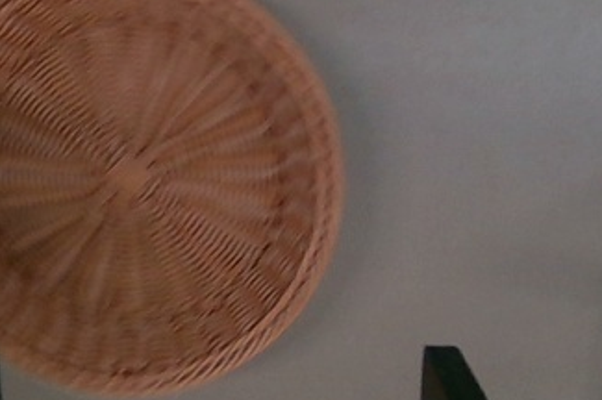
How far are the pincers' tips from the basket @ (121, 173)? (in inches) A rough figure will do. 14 inches
